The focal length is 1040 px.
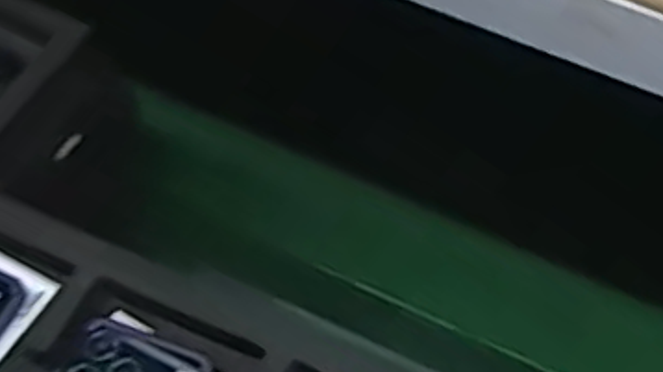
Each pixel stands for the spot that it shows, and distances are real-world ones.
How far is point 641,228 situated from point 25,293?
0.53 m

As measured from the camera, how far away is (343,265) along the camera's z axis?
0.87 meters

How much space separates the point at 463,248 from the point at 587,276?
0.374 feet

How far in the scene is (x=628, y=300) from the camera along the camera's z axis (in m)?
0.89

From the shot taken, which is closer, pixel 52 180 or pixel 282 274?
pixel 52 180

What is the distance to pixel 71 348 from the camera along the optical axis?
54.3 centimetres

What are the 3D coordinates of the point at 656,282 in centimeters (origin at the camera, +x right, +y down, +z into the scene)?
(28.4, 8.4, 88.3)

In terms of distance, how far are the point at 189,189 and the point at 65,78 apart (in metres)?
0.12

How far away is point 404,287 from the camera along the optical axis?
88.7cm

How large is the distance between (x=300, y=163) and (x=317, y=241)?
0.225 ft

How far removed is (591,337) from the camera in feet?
2.94

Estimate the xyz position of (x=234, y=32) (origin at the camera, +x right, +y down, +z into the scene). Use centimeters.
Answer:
(-6.9, -11.1, 76.7)

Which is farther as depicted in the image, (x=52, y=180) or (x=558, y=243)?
(x=558, y=243)

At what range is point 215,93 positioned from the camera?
0.79 metres

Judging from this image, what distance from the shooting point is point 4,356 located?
55.5cm

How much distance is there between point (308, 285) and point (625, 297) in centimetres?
27.9

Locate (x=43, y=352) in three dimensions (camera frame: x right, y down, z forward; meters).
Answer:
(-0.148, 0.086, 0.545)

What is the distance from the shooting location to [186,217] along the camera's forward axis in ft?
2.67

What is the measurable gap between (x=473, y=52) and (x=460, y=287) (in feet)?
0.68

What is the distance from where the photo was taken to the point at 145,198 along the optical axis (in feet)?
2.63
